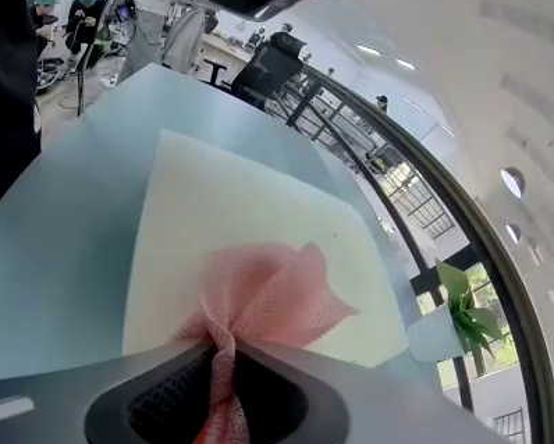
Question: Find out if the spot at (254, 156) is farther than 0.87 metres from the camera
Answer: No

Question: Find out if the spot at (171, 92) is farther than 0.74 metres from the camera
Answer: No

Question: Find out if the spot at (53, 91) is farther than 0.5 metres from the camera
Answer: Yes

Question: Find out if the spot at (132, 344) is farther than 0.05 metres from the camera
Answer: Yes

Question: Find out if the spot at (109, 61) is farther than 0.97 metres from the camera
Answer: Yes

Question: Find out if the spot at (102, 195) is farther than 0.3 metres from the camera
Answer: No

